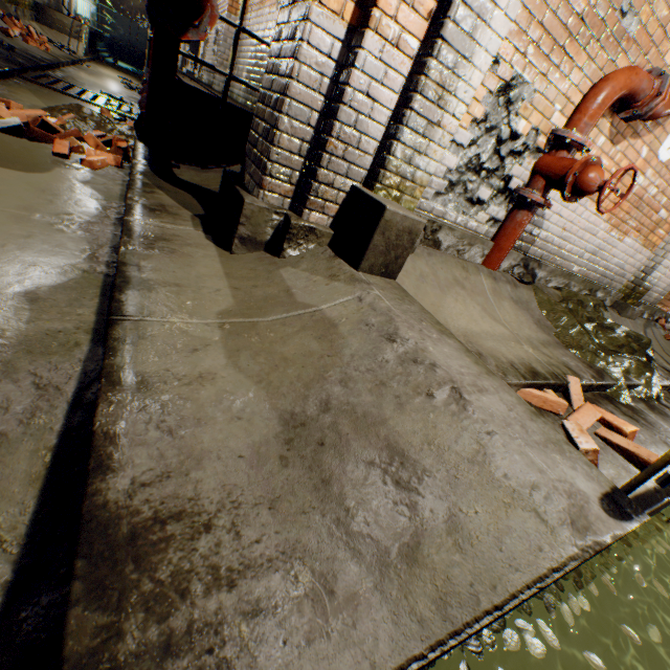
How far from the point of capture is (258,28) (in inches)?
206

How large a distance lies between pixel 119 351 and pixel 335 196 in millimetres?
1707

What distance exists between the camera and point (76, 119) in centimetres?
390

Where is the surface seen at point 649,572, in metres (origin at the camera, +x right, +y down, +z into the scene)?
(7.87, 5.93, 8.38)

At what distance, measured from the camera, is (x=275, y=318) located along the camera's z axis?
1.83 metres

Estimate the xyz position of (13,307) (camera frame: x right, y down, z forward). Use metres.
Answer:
(-1.42, -0.12, 1.47)

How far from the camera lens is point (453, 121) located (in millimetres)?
2293

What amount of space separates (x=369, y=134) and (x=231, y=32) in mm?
6611

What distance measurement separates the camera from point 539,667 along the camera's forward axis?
18.1 ft

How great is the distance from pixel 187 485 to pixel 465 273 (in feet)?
9.29

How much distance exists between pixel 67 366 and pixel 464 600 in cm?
163

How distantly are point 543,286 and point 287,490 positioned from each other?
4090 mm

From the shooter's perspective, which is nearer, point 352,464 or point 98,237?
point 352,464

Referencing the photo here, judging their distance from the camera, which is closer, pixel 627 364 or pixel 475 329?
pixel 475 329

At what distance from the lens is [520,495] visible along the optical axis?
1.09m

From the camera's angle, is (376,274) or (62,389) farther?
(376,274)

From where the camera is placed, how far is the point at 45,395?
128cm

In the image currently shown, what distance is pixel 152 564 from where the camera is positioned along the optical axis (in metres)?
0.81

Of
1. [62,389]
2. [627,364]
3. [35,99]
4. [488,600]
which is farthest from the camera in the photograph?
[35,99]

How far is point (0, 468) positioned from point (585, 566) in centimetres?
403

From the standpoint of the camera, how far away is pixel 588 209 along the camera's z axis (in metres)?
3.74

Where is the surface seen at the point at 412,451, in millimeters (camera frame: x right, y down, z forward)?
(287, 430, 1234)

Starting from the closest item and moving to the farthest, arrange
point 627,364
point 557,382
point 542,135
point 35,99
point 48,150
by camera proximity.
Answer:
point 557,382 → point 542,135 → point 48,150 → point 627,364 → point 35,99
